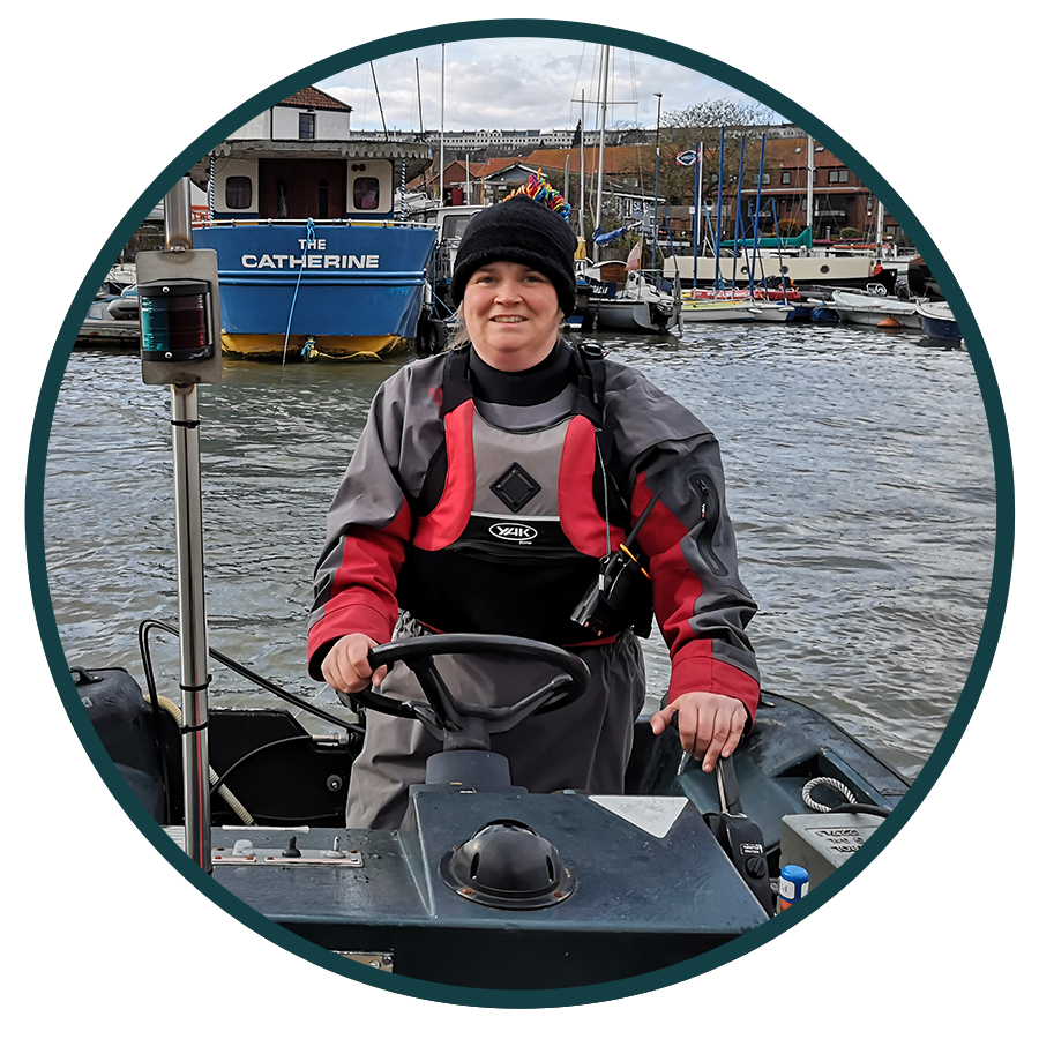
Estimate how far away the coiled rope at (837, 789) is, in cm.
226.0
